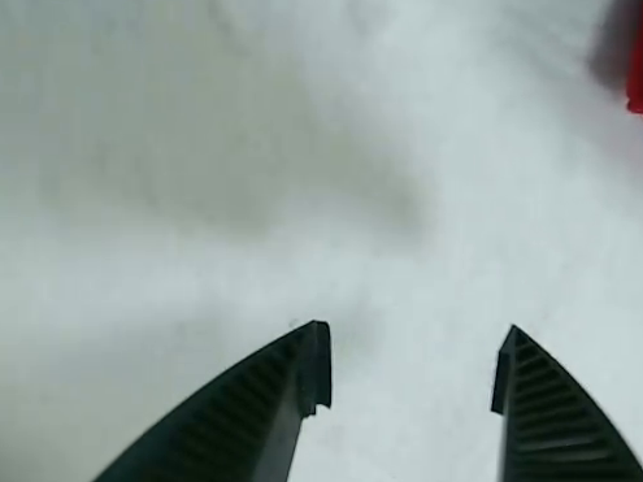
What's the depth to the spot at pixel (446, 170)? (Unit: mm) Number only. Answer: 147
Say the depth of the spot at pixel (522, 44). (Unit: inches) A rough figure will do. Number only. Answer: 6
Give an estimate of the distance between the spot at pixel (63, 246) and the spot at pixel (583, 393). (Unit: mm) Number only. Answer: 121
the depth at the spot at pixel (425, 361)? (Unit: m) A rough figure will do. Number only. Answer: 0.16
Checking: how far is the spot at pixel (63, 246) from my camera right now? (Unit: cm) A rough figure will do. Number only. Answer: 15
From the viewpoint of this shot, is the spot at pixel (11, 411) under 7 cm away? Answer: no
